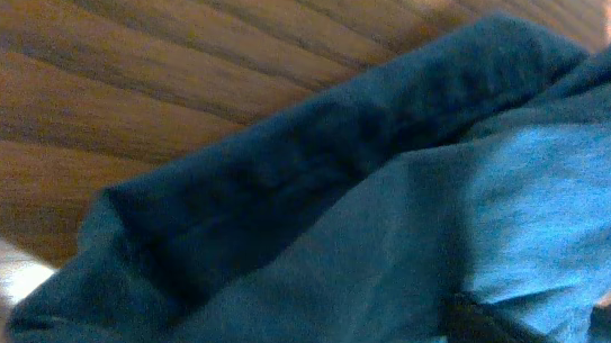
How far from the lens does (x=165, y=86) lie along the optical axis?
0.275 feet

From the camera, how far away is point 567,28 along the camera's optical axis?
6.70 inches

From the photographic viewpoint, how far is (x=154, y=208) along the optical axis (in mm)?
86

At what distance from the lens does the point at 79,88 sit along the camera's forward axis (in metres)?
0.075

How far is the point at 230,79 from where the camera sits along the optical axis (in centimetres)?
9.2

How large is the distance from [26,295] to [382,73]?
0.111 metres

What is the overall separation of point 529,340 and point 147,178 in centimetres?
8.5

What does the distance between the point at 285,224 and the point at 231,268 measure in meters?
0.020

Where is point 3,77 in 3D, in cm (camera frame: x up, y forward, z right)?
(1.8, 6.8, -5.7)

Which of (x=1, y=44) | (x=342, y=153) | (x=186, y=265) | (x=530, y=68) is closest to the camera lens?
(x=1, y=44)

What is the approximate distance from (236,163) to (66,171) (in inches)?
1.52

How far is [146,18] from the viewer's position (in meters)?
0.078

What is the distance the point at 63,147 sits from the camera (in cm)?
7.6

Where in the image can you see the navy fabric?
[305, 228]

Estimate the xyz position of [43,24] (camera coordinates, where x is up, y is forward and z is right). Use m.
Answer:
(0.028, 0.069, -0.050)

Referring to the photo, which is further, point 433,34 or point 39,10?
point 433,34

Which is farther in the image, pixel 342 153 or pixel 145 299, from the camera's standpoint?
pixel 342 153

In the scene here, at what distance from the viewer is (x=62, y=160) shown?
7.6 cm
